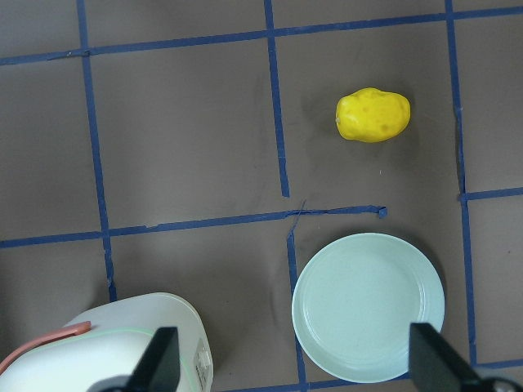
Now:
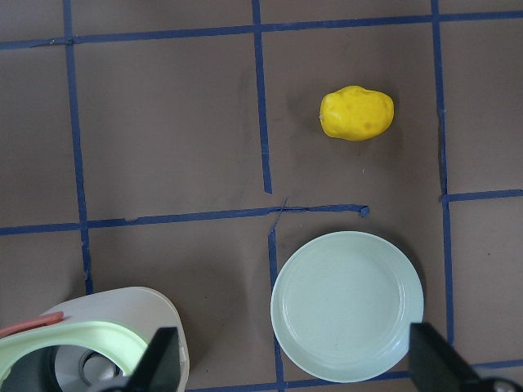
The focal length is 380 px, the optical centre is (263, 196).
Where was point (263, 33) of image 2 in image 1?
[276, 38]
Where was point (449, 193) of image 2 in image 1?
[468, 191]
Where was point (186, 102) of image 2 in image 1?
[202, 109]
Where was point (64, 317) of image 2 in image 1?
[92, 326]
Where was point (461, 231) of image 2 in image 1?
[480, 230]
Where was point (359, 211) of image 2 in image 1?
[378, 212]
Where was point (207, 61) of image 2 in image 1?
[222, 68]
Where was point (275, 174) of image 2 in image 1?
[292, 178]
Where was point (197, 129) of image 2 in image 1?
[213, 135]
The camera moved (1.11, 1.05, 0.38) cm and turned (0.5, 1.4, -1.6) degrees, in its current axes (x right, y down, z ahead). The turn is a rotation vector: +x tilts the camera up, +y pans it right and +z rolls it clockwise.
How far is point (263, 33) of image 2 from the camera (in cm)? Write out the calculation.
Match in image 1: (276, 38)
Lens distortion: small
With the camera's turn undone = (276, 38) rotated by (-0.5, -1.4, 1.6) degrees = (271, 42)
Shift in y = 42 - 33 = 9 px, too small to triangulate
Estimated depth: about 49.3 cm
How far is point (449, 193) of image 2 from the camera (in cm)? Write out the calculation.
Match in image 1: (468, 191)
Lens distortion: small
With the camera's turn undone = (468, 191) rotated by (-0.5, -1.4, 1.6) degrees = (456, 200)
Shift in x = 456 - 449 = 7 px, too small to triangulate
Estimated depth: about 51.0 cm
